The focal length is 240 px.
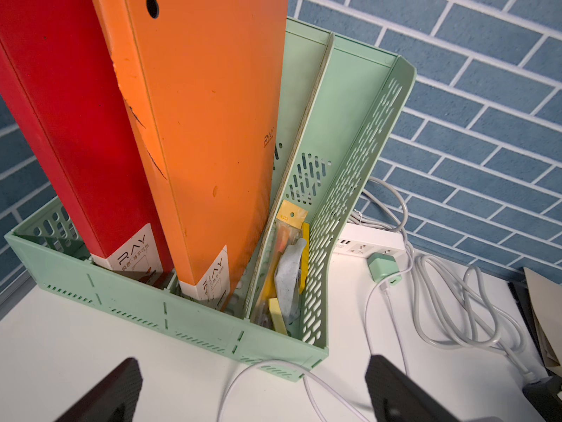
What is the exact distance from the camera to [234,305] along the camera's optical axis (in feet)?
1.02

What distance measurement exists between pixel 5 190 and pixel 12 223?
46 mm

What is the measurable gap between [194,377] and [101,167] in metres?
0.22

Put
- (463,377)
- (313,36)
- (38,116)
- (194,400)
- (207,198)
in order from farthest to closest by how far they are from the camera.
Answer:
(463,377)
(313,36)
(194,400)
(207,198)
(38,116)

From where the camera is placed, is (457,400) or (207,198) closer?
(207,198)

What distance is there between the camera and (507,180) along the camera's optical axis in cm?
46.3

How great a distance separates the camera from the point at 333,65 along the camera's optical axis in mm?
315

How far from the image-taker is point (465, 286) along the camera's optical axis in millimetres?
468

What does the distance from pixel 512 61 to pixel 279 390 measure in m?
0.50

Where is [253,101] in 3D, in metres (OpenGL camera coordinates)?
(-0.030, 0.105, -0.249)

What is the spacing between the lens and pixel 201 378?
243 mm

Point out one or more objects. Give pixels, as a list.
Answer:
- white cable [252,369]

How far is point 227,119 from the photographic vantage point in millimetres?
204

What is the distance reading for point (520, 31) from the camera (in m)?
0.35

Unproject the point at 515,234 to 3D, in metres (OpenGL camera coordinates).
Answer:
(0.456, -0.045, -0.522)

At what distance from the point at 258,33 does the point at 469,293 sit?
523 mm

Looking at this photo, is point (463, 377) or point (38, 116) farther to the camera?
point (463, 377)

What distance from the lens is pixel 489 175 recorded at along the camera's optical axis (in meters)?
0.46
